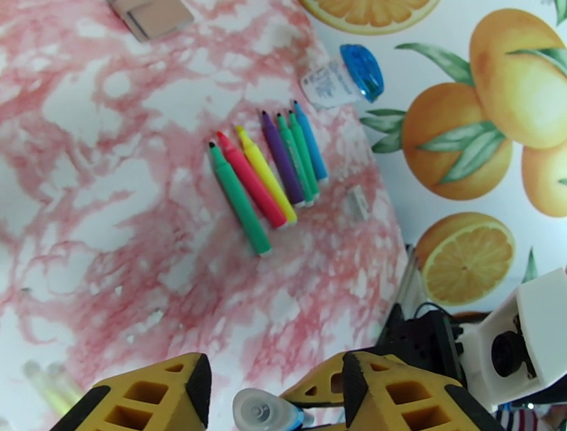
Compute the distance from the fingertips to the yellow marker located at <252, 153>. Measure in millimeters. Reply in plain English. approx 250 mm
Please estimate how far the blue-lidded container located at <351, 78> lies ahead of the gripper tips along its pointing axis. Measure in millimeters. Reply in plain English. Something like 365 mm.
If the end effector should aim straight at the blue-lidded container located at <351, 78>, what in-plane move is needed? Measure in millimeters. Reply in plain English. Adjust 102 mm to the right and 85 mm up.
